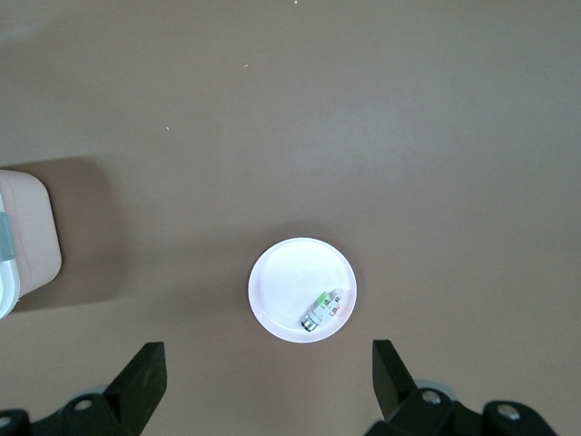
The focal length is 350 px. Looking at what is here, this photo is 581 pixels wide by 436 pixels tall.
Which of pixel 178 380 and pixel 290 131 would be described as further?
pixel 178 380

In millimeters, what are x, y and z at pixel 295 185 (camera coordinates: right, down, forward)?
(5, -57, 594)

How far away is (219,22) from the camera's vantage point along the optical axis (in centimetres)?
56.7

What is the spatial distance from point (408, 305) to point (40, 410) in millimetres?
703

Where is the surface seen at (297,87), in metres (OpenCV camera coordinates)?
(0.007, -0.216, 0.576)

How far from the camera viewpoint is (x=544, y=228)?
23.27 inches

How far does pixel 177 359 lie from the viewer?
0.63 m

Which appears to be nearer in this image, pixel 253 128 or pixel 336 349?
pixel 253 128

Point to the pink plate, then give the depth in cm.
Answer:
[301,289], 60.6 cm

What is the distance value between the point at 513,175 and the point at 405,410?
0.60m

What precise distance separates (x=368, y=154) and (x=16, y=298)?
563 mm

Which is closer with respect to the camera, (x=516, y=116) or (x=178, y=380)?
(x=516, y=116)

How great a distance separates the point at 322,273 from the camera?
602 mm

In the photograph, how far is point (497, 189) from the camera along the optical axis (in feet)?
1.92

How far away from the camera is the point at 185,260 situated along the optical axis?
2.009 feet

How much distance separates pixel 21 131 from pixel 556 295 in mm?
962

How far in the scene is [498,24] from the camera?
1.824 ft

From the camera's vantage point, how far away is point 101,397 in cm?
10.6
